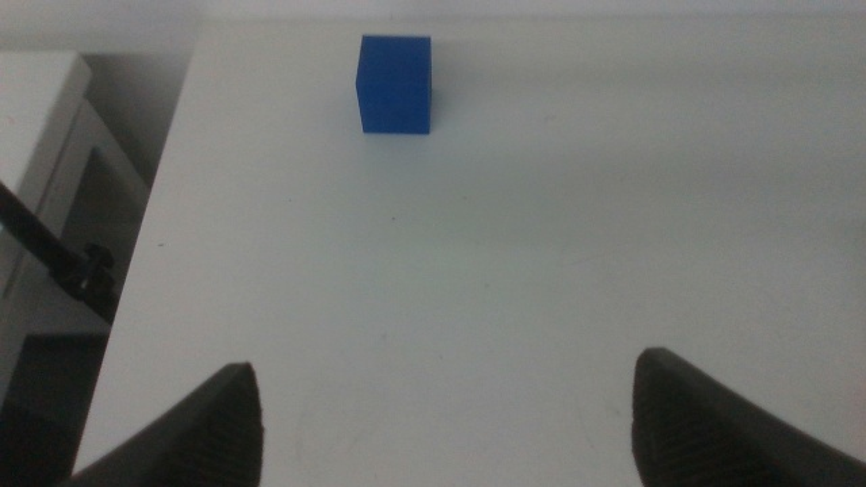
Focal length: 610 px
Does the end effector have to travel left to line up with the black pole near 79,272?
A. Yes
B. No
A.
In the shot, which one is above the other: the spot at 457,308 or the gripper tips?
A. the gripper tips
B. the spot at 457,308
B.
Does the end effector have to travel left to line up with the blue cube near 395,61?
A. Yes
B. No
A.
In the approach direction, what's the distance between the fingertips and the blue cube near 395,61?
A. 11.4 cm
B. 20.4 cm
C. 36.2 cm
C.
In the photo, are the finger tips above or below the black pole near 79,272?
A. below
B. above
A.
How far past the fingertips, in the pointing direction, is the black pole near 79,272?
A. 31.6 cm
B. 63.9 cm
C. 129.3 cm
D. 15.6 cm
A.
